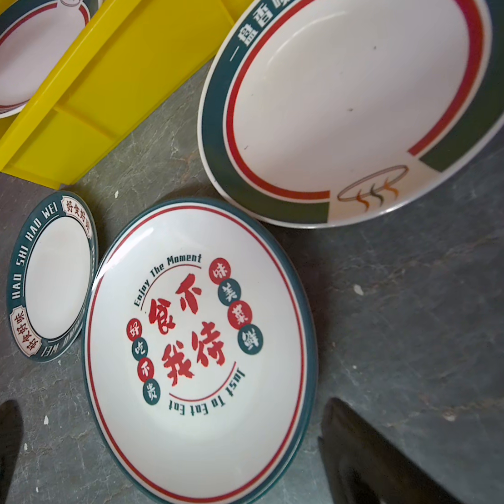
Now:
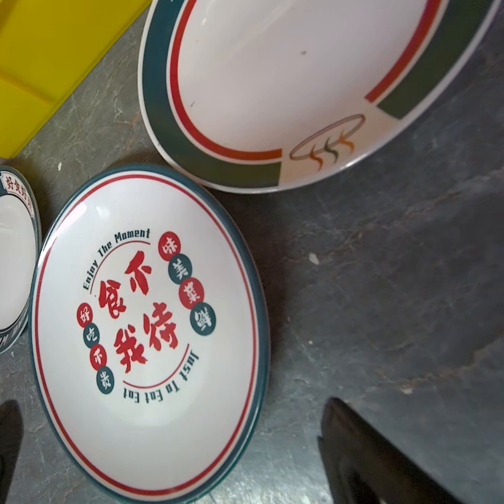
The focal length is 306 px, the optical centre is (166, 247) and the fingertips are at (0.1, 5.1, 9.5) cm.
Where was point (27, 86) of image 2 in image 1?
[96, 125]
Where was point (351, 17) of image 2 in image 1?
[396, 83]
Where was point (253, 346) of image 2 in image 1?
[301, 367]
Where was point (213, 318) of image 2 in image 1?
[261, 339]
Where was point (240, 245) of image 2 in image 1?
[290, 273]
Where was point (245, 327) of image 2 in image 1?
[293, 349]
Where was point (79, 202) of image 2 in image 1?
[137, 227]
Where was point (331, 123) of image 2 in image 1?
[377, 171]
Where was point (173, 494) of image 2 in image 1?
[215, 502]
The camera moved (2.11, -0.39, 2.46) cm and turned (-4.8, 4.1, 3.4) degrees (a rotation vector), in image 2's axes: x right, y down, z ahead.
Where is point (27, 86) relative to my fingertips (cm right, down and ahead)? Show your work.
Same point in image 1: (96, 125)
Lens distortion: small
Corrected for the turn = (96, 125) rotated by (4.8, -4.1, -3.4) degrees = (61, 97)
Parallax in x = 61 − 27 = 34 px
Pixels from centre = 61 − 166 = -105 px
Depth = (focal length × move right − pixels from centre × move ahead) ÷ parallax = (306 × 2.11 − (-105) × 2.46) ÷ 34 = (645.66 − (-258.3)) ÷ 34 = 903.96 ÷ 34 = 26.6 cm
Right of the camera ≈ -12.2 cm
Down from the camera ≈ -13.1 cm
From the fingertips = (right, down, depth) − fingertips = (-12.2, -13.1, 26.6) − (0.1, 5.1, 9.5) = (-12.3, -18.2, 17.1) cm
Would the fingertips close on that exact spot? no
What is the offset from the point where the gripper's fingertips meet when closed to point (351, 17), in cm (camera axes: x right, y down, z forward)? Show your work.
Same point in image 1: (396, 83)
Lens distortion: small, but non-square pixels can throw off triangulation
Depth ≈ 15.0 cm
Right of the camera ≈ 9.1 cm
Down from the camera ≈ -10.5 cm
From the fingertips = (right, down, depth) − fingertips = (9.1, -10.5, 15.0) − (0.1, 5.1, 9.5) = (9.0, -15.6, 5.5) cm
Would the fingertips close on that exact spot? no
